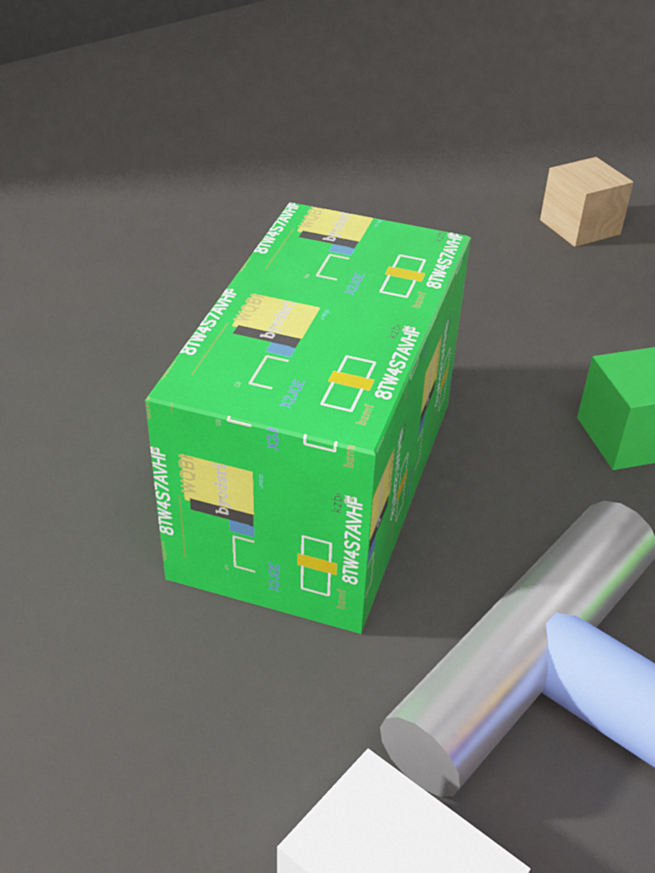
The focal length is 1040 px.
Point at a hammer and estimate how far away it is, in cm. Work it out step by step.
Location: (537, 658)
Edges: (487, 612), (637, 755)
Size in the image = √((637 − 487)² + (755 − 612)²) = 207 px
Actual size ≈ 5.6 cm
Depth = focal length × actual size ÷ size in the image = 1040 × 5.6 ÷ 207 = 28.1 cm
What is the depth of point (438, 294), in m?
0.333
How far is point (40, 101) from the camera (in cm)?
61.3
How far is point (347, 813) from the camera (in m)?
0.256
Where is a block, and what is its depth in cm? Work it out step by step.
Location: (586, 201)
Edges: (545, 191), (625, 211)
Size in the image = √((625 − 545)² + (211 − 191)²) = 82 px
Actual size ≈ 4.0 cm
Depth = focal length × actual size ÷ size in the image = 1040 × 4.0 ÷ 82 = 50.7 cm
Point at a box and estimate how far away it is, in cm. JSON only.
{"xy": [308, 413], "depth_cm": 28.6}
